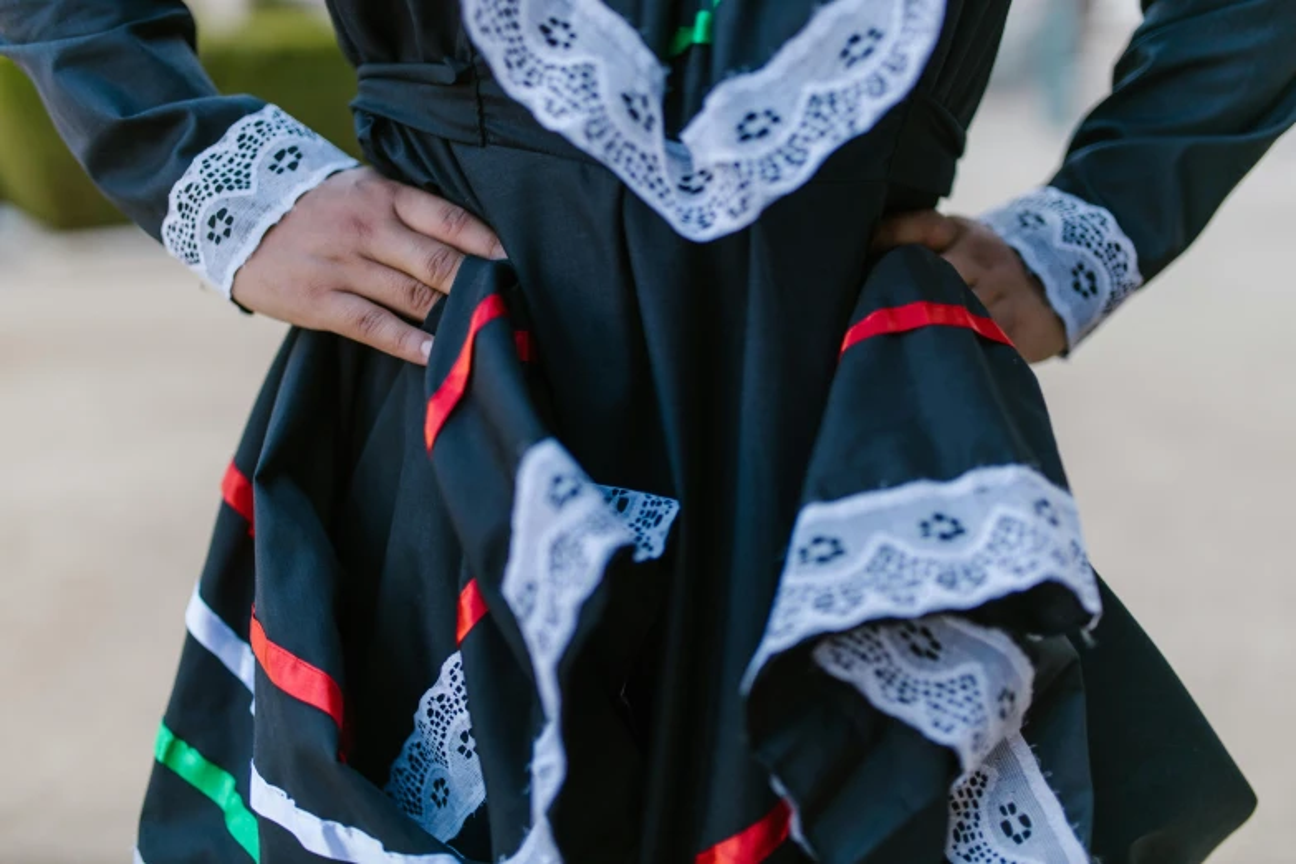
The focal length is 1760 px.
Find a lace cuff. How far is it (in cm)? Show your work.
Position in the image: (244, 192)
Opposite edges: (176, 257), (308, 129)
Span in pixels = √((308 − 176)² + (257 − 129)²) = 184 px
Actual span ≈ 9.5 cm
Depth = focal length × actual span ÷ span in pixels = 1760 × 9.5 ÷ 184 = 90.9 cm
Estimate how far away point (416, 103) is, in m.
0.848
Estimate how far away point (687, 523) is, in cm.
79.1
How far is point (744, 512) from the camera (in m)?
0.792
